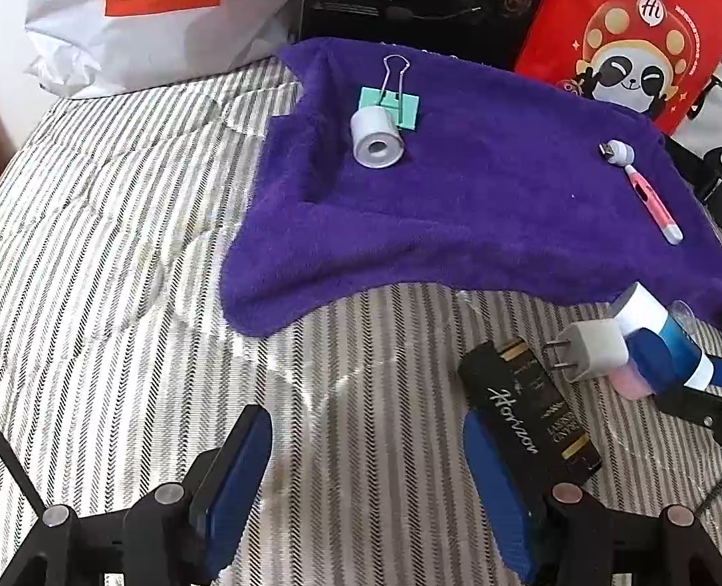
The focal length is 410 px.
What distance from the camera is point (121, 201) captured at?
0.21 metres

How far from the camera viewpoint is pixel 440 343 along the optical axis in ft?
0.63

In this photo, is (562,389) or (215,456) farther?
(562,389)

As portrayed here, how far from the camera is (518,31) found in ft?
1.00

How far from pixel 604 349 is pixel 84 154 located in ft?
1.14

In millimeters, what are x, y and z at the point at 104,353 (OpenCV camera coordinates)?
(-120, 27, 162)

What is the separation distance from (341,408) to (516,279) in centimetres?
11.2

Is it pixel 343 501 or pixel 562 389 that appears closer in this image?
pixel 343 501

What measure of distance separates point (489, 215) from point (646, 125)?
252 millimetres

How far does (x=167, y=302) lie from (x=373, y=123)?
15.2 cm

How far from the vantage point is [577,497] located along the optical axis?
0.07m

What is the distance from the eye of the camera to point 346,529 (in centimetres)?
13.9

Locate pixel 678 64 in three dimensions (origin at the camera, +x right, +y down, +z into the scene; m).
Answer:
(0.333, -0.248, 0.282)

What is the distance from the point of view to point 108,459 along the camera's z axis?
0.14 m

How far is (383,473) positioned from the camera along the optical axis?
154 millimetres

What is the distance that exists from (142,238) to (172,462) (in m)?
0.12

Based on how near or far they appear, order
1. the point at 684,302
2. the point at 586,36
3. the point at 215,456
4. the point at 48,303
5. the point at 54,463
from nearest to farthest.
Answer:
the point at 215,456
the point at 54,463
the point at 48,303
the point at 684,302
the point at 586,36

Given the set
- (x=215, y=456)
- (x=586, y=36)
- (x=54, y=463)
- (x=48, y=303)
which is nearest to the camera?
(x=215, y=456)

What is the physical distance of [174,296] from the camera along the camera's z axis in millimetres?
185

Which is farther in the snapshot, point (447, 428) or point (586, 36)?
point (586, 36)

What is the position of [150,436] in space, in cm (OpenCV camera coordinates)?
(-8.8, 5.9, 14.6)

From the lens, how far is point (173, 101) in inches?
10.68

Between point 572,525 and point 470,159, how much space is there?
25.2cm
